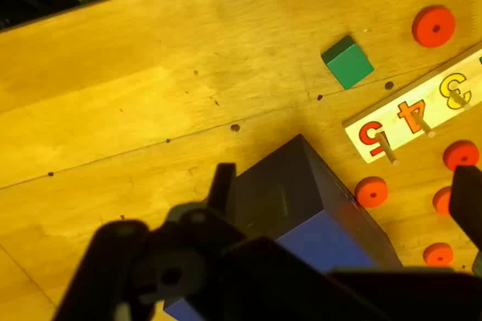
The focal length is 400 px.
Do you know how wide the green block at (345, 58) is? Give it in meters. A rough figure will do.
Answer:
0.03 m
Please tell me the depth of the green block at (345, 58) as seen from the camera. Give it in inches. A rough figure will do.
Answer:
14 in
